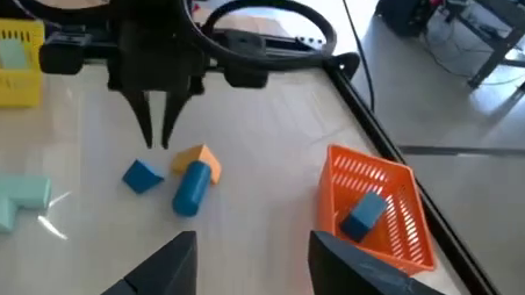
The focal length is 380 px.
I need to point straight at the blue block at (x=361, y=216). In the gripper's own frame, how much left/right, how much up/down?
right by 14.0 centimetres, down by 12.5 centimetres

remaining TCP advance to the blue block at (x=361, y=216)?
28.8 centimetres

